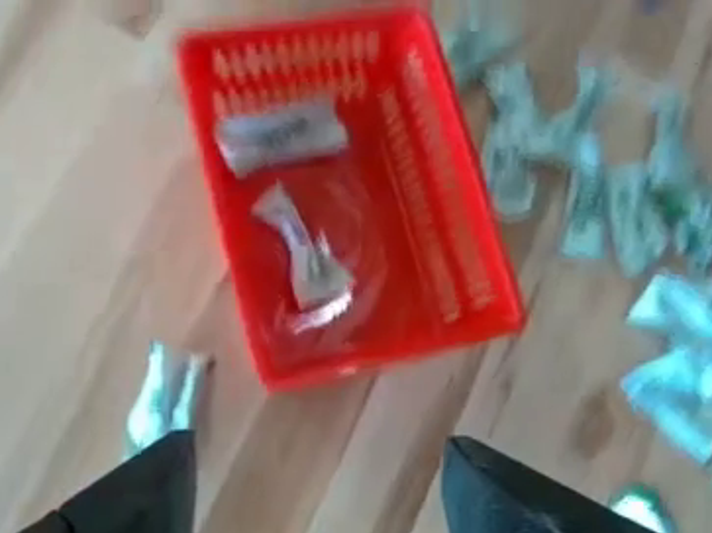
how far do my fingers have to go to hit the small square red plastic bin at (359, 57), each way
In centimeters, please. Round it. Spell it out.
right: three centimetres, up: nine centimetres, forward: twenty-three centimetres

